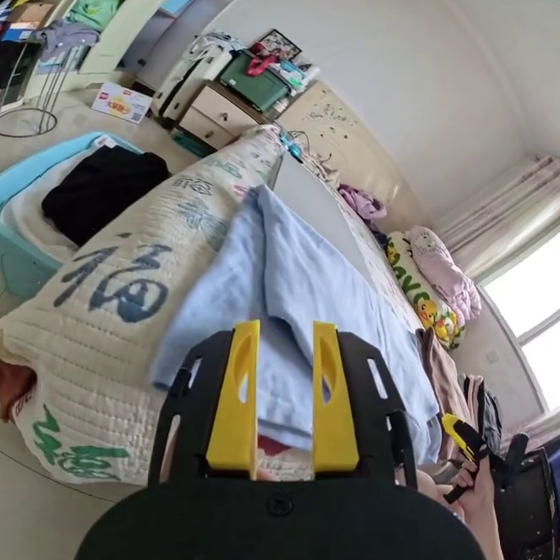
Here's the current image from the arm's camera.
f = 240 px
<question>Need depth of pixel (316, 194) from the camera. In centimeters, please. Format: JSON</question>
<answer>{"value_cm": 105.0}</answer>
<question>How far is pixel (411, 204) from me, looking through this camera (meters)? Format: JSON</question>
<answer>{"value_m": 2.319}</answer>
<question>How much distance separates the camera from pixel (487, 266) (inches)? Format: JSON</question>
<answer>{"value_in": 69.2}</answer>
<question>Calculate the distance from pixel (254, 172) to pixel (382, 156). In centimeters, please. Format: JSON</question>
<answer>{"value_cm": 196.0}</answer>
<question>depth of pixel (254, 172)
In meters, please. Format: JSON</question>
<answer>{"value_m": 0.626}</answer>
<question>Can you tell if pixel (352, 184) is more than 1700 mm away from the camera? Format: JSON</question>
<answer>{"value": true}</answer>
